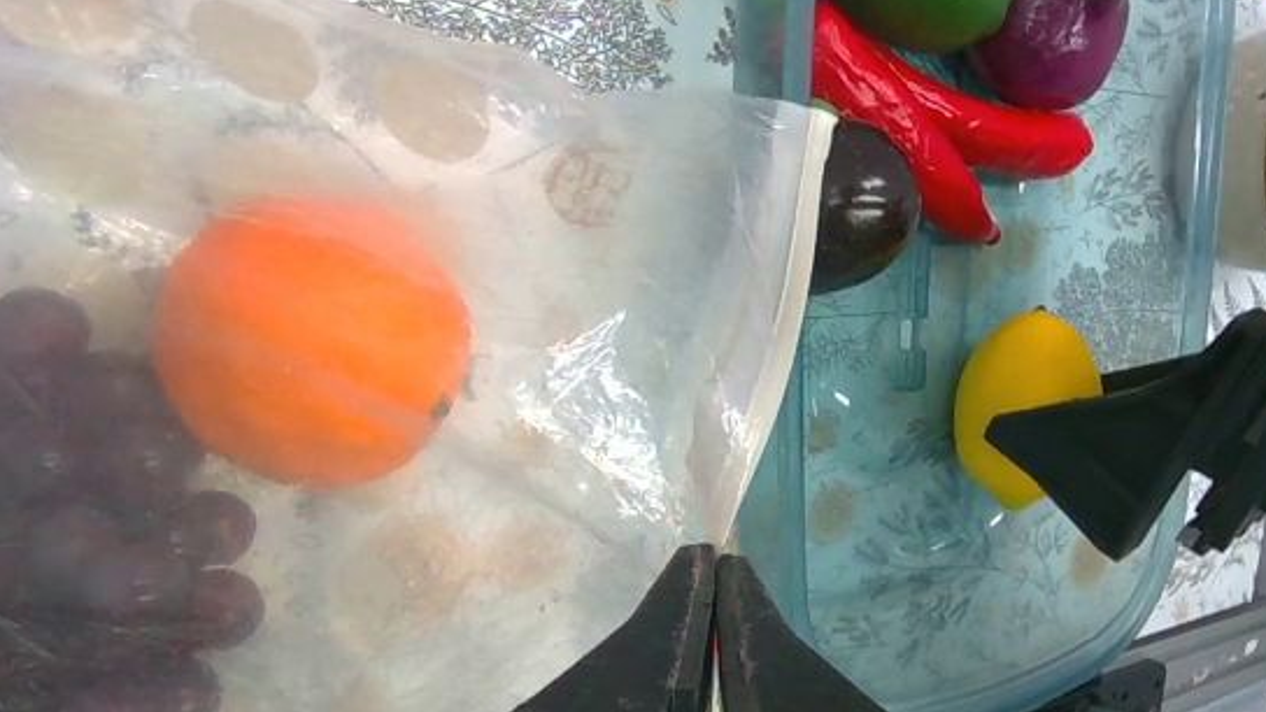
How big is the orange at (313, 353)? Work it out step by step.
True size: about 7.4 cm
Opposite edges: (313, 201), (313, 487)
Size in the image = 487 - 201 = 286 px
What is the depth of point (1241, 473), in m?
0.315
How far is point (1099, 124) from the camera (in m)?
0.481
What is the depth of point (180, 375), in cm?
21.1
